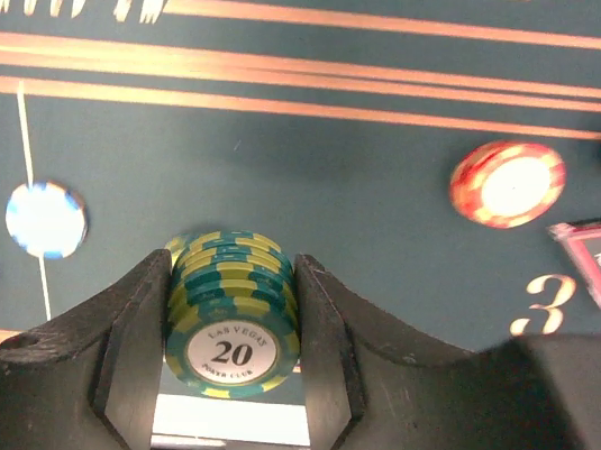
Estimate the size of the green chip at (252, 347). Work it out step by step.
Actual size ≈ 3.6 cm
Endpoints: (166, 347), (299, 347)
Apparent size = 299 − 166 = 133 px
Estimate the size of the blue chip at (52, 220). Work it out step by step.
Actual size ≈ 4.2 cm
Endpoints: (6, 220), (85, 220)
Apparent size = 85 − 6 = 79 px
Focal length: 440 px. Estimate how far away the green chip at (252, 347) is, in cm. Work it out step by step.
Distance = focal length × actual size ÷ apparent size = 440 × 3.6 ÷ 133 = 11.9 cm
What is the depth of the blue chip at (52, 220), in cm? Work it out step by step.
Distance = focal length × actual size ÷ apparent size = 440 × 4.2 ÷ 79 = 23.4 cm
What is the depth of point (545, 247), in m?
0.229
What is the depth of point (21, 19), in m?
0.191
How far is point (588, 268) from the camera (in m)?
0.224
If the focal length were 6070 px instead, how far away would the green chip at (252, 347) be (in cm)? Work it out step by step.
Distance = focal length × actual size ÷ apparent size = 6070 × 3.6 ÷ 133 = 164.3 cm
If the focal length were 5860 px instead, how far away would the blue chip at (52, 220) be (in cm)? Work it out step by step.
Distance = focal length × actual size ÷ apparent size = 5860 × 4.2 ÷ 79 = 311.5 cm
